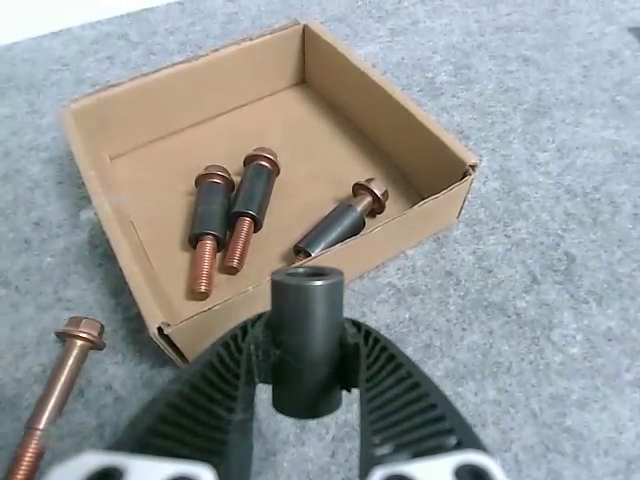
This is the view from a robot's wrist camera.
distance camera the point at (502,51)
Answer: Around 0.327 metres
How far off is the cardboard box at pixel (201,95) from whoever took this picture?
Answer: Around 0.270 metres
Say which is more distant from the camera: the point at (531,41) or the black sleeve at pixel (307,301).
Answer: The point at (531,41)
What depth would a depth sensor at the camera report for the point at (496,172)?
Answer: Around 0.252 metres
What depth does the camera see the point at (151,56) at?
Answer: Around 0.338 metres
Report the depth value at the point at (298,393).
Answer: Around 0.113 metres
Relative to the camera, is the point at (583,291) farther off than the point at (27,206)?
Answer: No
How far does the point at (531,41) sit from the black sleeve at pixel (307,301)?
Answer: Around 0.315 metres
